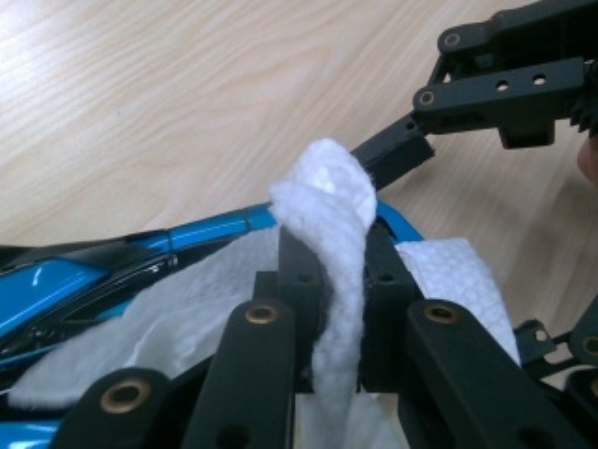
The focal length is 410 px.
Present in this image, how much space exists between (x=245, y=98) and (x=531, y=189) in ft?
0.46

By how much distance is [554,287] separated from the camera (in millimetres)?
166

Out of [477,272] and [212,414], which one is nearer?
[212,414]

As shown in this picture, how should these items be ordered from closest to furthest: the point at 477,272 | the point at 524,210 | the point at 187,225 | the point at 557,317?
the point at 477,272
the point at 187,225
the point at 557,317
the point at 524,210

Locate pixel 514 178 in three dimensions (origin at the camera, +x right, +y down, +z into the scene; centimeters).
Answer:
(10.2, -2.2, 19.3)

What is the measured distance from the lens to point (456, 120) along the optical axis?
0.465 ft

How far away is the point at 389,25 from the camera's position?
0.784 feet

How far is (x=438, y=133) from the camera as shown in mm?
148

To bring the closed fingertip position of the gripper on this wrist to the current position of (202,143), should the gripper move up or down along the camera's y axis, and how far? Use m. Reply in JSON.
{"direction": "up", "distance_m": 0.043}

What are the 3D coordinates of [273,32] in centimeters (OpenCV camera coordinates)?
(-1.4, -10.4, 21.9)

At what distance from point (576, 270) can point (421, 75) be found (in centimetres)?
12.2

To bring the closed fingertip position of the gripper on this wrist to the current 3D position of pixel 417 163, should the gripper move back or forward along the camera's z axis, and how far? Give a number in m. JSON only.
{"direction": "forward", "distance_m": 0.044}

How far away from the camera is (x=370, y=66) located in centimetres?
21.8

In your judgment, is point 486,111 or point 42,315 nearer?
point 42,315

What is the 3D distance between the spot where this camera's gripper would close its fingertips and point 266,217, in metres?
0.03

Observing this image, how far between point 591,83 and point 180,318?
0.13 meters

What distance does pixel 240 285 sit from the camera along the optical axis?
0.10 metres

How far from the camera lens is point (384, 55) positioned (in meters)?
0.22

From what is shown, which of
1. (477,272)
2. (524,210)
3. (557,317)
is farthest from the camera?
(524,210)

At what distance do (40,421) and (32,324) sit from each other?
2.9cm

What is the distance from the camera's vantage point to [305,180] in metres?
0.11

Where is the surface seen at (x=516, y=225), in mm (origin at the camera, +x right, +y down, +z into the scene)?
(95, 0, 179)

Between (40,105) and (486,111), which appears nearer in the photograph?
(486,111)

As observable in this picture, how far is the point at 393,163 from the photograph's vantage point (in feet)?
0.51

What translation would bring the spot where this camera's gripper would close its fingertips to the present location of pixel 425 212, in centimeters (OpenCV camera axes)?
(4.7, -1.3, 6.1)

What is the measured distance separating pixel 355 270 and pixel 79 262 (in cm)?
7.8

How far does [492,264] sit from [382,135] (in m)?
0.07
